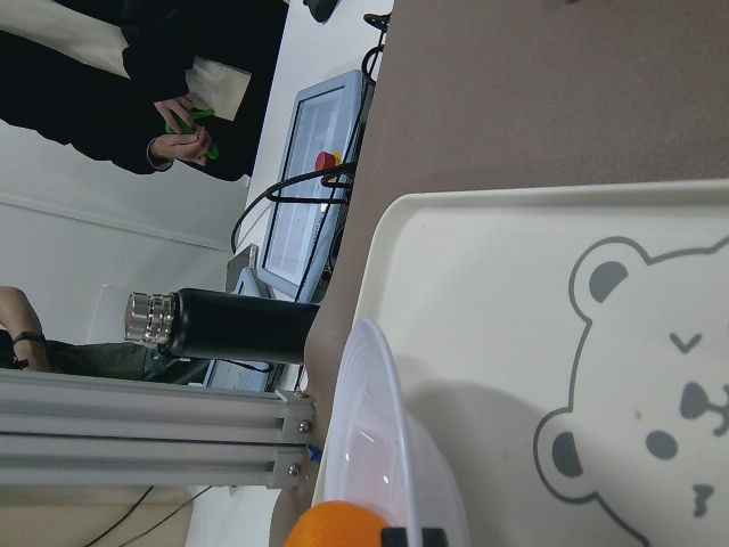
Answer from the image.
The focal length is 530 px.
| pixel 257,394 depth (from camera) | 39cm |
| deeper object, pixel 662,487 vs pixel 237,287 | pixel 237,287 |
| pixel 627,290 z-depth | 20cm |
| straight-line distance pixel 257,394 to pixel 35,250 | 194cm |
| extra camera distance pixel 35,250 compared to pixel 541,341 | 173cm |
